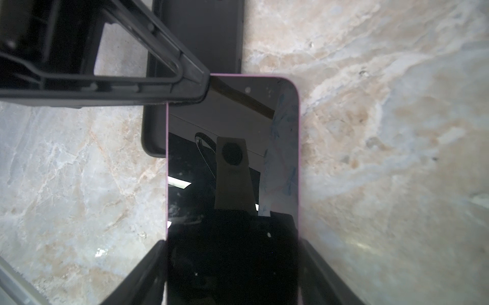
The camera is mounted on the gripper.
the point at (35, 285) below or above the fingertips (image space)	below
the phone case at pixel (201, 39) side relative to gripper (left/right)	left
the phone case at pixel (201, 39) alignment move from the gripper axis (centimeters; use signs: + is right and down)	[-2, -10]
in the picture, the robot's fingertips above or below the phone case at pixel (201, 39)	below
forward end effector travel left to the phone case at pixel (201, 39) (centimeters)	8
